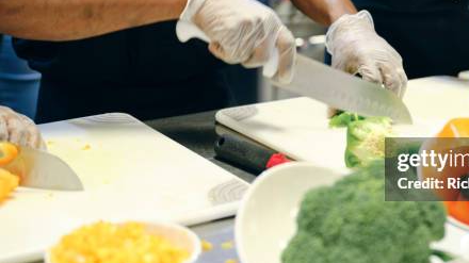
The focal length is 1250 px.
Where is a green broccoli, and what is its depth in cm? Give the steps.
Position in the image: (358, 236)
Edges: (281, 256), (443, 213)
Size in pixels = √((443 − 281)² + (256 − 213)²) = 168 px
True size ≈ 14.1 cm
Distance = focal length × true size / size in pixels = 1250 × 14.1 / 168 = 104.9 cm
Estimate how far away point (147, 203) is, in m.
1.335
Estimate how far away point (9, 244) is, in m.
1.224
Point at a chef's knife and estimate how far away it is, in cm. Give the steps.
Position in the image: (326, 83)
Edges: (177, 28), (411, 117)
Size in pixels = √((411 − 177)² + (117 − 28)²) = 250 px
True size ≈ 31.5 cm
Distance = focal length × true size / size in pixels = 1250 × 31.5 / 250 = 157.5 cm
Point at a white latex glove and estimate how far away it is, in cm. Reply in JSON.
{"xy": [239, 27], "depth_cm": 152.9}
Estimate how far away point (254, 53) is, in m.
1.566
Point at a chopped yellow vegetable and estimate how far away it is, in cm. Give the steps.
Position in the image: (115, 251)
Edges: (52, 250), (189, 253)
Size in pixels = √((189 − 52)² + (253 − 250)²) = 137 px
True size ≈ 12.3 cm
Distance = focal length × true size / size in pixels = 1250 × 12.3 / 137 = 112.2 cm
